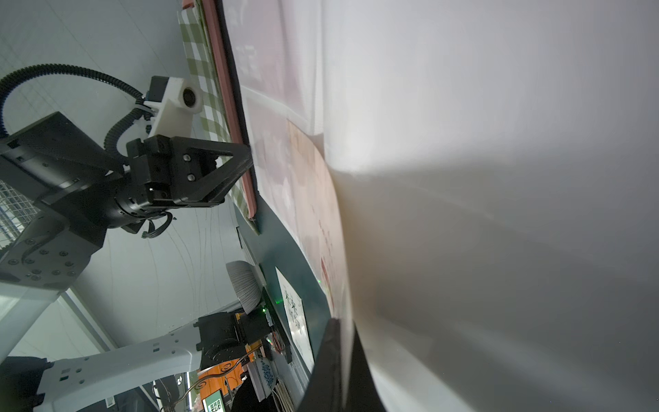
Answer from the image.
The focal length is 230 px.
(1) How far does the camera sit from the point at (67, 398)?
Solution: Approximately 32.9 cm
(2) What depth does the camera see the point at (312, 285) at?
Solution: Approximately 22.5 cm
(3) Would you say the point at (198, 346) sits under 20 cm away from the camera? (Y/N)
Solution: N
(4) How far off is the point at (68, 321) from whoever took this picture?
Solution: Approximately 58.9 cm
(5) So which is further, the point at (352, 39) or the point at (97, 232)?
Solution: The point at (97, 232)
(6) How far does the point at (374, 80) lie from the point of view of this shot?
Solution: Approximately 6.3 cm
